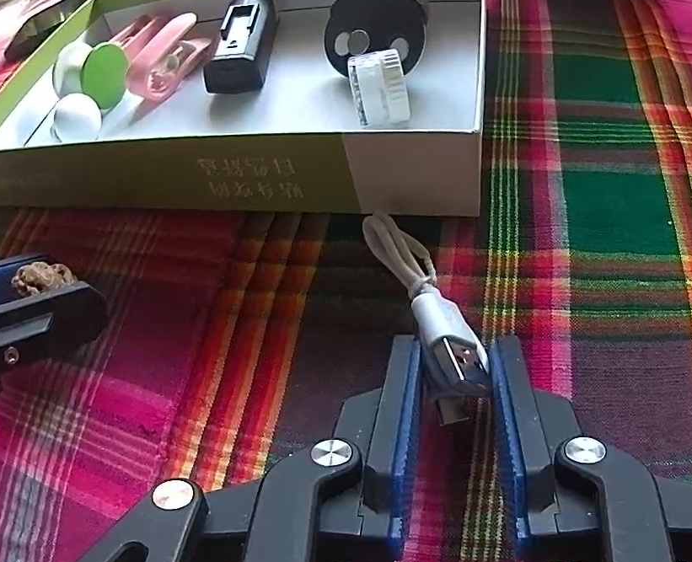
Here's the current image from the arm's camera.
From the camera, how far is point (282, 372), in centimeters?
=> 14.3 cm or so.
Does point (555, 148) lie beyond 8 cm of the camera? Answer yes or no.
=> yes
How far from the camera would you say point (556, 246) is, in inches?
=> It's roughly 5.7 in from the lens.
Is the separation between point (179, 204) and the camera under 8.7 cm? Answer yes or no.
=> no
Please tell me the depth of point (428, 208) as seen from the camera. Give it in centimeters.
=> Looks like 15.7 cm.
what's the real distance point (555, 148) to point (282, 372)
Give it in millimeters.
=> Around 119 mm.
